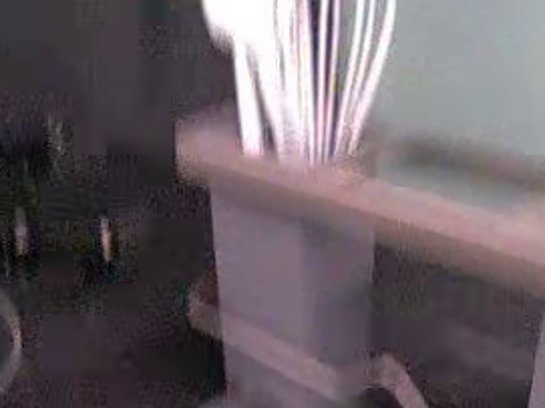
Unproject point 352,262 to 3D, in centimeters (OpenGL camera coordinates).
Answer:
(3.3, -2.4, -32.9)

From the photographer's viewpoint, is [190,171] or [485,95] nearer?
[190,171]

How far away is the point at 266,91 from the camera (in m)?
0.32

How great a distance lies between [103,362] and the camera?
45.2 cm

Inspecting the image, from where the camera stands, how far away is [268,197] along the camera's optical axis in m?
0.31

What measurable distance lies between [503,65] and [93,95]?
43.3 cm

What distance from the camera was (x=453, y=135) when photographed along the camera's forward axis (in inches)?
36.06

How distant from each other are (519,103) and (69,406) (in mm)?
603

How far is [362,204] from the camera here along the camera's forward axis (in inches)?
10.56

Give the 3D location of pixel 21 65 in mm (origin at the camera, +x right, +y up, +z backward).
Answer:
(-262, 144, -831)

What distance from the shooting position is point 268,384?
13.86 inches

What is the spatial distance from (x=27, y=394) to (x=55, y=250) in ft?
0.31

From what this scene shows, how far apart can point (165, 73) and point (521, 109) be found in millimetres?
388

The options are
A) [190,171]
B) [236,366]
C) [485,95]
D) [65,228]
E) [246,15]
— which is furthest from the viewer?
[485,95]

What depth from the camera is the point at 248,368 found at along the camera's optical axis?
1.175ft

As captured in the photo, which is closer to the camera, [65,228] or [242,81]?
[242,81]

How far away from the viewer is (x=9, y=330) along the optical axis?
1.588 feet

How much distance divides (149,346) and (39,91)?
0.47m

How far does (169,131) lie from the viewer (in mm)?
957

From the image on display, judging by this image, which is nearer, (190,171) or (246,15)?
(246,15)

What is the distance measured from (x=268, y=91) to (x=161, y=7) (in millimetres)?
624

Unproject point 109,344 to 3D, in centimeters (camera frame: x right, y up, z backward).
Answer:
(-9.9, -8.5, -46.9)

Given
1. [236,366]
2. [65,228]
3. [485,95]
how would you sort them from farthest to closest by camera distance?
1. [485,95]
2. [65,228]
3. [236,366]
